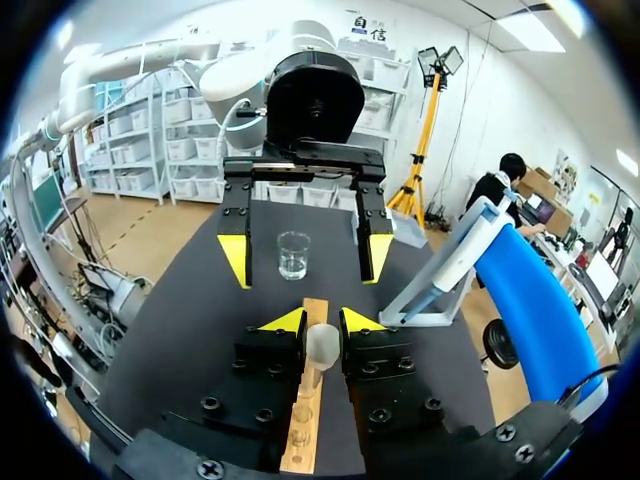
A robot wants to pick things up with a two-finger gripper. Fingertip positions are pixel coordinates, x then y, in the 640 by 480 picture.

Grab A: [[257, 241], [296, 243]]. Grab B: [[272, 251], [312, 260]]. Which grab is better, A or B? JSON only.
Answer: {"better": "B", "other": "finger_hits_object"}

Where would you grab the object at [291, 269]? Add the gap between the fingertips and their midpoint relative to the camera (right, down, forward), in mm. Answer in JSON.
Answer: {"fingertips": [[272, 252], [313, 254]], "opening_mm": 83, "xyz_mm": [-63, 40, 424]}

